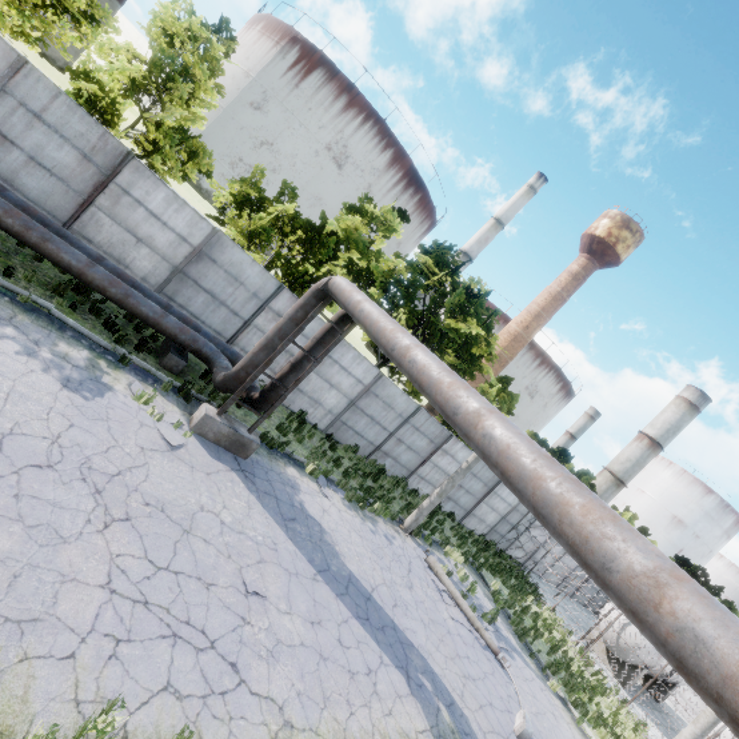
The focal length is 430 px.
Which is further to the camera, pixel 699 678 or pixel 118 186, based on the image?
pixel 118 186

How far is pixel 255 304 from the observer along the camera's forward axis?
1548 centimetres

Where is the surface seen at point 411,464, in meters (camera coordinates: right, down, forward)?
(2.17, 4.82, 21.87)

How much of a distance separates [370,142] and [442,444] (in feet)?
217

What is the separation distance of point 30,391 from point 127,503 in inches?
106

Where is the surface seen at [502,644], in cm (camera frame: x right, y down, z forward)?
(473, 974, 1536)

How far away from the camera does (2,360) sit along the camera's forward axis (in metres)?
7.84

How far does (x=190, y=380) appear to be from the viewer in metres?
13.0

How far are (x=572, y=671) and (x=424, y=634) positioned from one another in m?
12.1

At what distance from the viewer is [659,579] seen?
10.6 ft

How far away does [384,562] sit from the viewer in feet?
44.0

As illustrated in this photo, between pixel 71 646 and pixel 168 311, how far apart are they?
30.2 ft

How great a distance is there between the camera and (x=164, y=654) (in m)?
5.93

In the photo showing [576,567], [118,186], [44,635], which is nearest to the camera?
[44,635]

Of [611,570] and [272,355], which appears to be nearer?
[611,570]

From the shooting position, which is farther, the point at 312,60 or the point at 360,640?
the point at 312,60

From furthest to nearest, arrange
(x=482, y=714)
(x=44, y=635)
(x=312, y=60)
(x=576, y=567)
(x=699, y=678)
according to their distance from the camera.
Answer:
(x=312, y=60) → (x=576, y=567) → (x=482, y=714) → (x=44, y=635) → (x=699, y=678)

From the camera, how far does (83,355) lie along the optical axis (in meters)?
9.85

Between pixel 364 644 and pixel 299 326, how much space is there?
733 cm

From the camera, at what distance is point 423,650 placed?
1105 cm

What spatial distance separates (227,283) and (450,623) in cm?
1323

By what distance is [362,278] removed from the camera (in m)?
21.5

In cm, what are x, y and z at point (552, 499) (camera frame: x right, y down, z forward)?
(175, 123, 405)
